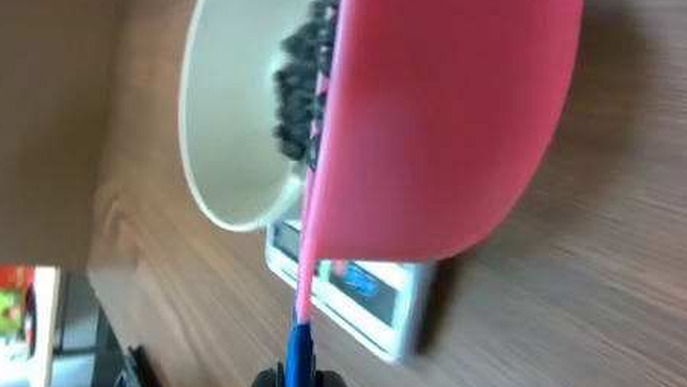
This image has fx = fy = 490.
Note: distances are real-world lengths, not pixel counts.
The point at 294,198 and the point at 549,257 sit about 4.6 in from each other.
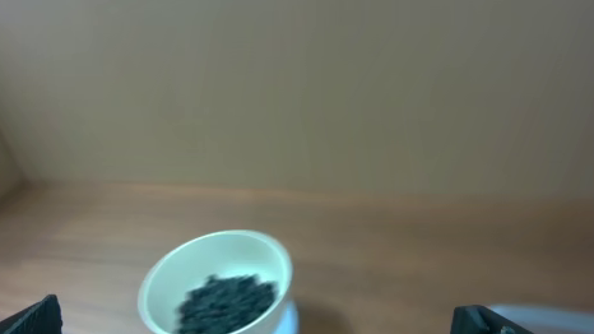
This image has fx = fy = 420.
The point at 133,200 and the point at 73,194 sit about 7.4 in from each other.
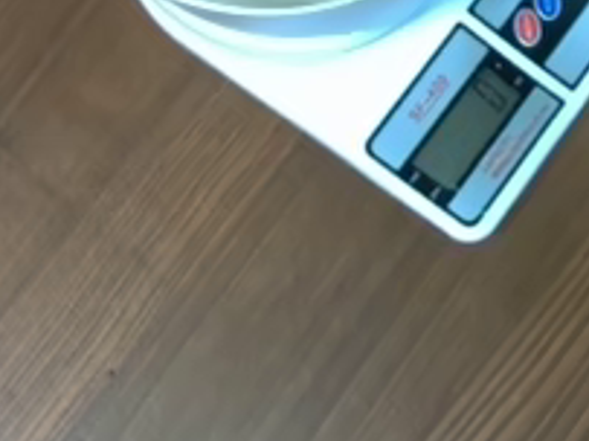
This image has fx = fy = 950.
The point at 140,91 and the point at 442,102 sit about 5.1 in from each other.
